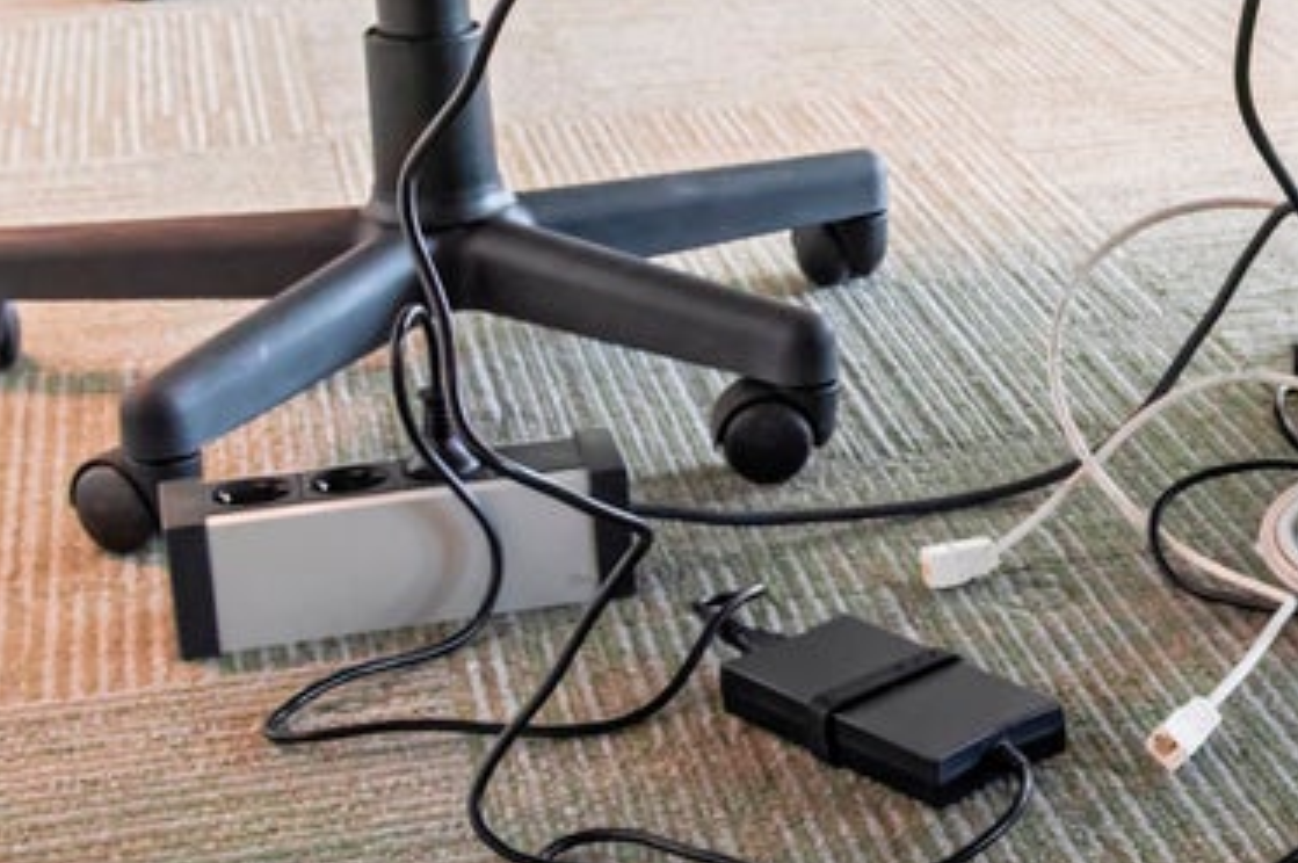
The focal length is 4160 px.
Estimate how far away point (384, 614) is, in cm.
224.4
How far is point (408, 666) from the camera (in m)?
2.213
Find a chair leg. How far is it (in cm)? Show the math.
Location: (642, 304)
Edges: (454, 252), (836, 367)
Apparent size = √((836 - 454)² + (367 - 252)²) = 399 px
True size ≈ 23.6 cm
Depth = focal length × true size / apparent size = 4160 × 23.6 / 399 = 246.1 cm
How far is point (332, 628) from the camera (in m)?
2.239
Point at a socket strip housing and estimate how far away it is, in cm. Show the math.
Location: (377, 548)
Edges: (168, 575), (624, 499)
Apparent size = √((624 - 168)² + (575 - 499)²) = 462 px
True size ≈ 24.8 cm
Depth = focal length × true size / apparent size = 4160 × 24.8 / 462 = 223.3 cm
